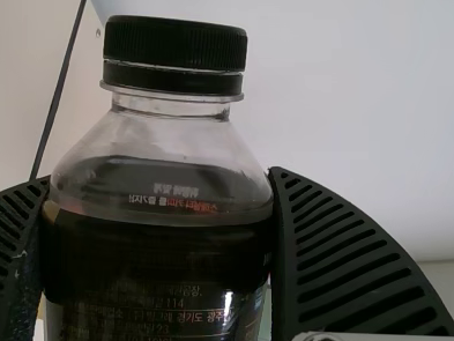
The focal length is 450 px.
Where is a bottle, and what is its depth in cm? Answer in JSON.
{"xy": [158, 204], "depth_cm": 9.7}
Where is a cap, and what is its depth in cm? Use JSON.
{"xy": [185, 57], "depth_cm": 10.2}
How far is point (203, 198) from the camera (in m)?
0.10
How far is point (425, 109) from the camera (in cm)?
80.3
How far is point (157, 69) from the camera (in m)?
0.10
